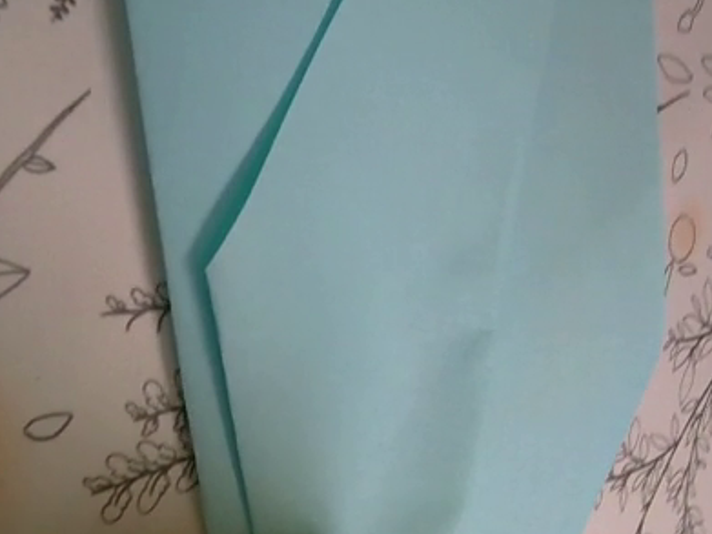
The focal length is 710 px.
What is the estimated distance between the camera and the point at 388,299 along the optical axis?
95 millimetres

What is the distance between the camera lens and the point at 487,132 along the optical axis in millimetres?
104

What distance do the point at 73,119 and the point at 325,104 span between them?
3.0cm

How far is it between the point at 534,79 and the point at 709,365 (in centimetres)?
7.8

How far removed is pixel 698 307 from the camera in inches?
5.71

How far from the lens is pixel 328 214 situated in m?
0.089

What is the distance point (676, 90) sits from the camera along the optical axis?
0.134m

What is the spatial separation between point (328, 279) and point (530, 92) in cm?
4.6

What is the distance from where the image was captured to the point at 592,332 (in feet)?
0.410

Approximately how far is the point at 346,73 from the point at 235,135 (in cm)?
1.7

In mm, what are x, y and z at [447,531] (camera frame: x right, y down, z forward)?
(14, 40, 105)

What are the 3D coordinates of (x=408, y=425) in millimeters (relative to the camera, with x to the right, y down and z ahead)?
(7, 22, 98)

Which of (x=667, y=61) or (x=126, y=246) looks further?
(x=667, y=61)

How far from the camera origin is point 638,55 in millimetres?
126

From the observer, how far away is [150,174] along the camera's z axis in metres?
0.076

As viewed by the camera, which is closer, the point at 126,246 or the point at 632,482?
the point at 126,246

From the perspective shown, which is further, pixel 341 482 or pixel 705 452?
pixel 705 452

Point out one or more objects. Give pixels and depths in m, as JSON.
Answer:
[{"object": "teal sheet", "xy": [470, 259], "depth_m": 0.104}]
